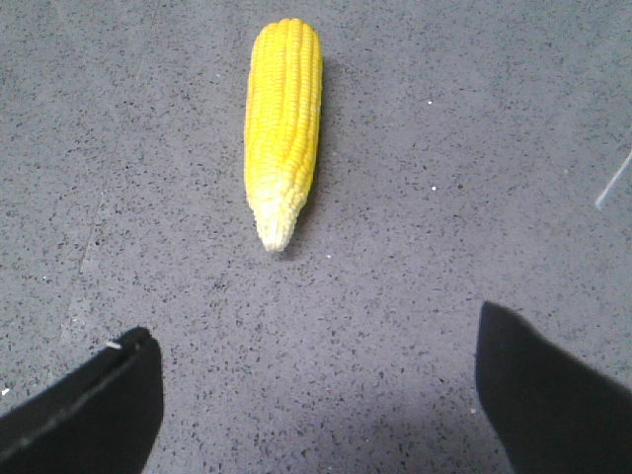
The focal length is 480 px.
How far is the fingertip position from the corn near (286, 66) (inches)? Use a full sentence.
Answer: The distance separating the corn near (286, 66) from the fingertips is 9.8 in.
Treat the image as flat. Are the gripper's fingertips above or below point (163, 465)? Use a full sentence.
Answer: In the image, the gripper's fingertips are above point (163, 465).
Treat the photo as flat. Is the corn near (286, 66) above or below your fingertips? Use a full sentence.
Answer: In the photo, the corn near (286, 66) is above the fingertips.
